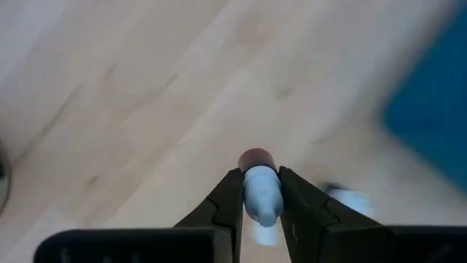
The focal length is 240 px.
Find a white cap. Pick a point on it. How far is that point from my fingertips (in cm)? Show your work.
Where the fingertips would meet: pixel (257, 175), depth ≈ 11.0 cm
White cap: pixel (261, 183), depth ≈ 8.8 cm
Ahead = object depth - fingertip depth = 8.8 - 11.0 = -2.2 cm
Right of the fingertips ≈ 0.0 cm
Down from the fingertips ≈ -0.1 cm
Distance = √(ahead² + right² + down²) = √((-2.2)² + 0.0² + (-0.1)²) = 2.2 cm
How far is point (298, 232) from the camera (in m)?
0.074
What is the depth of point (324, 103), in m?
0.206
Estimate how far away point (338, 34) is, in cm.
20.4
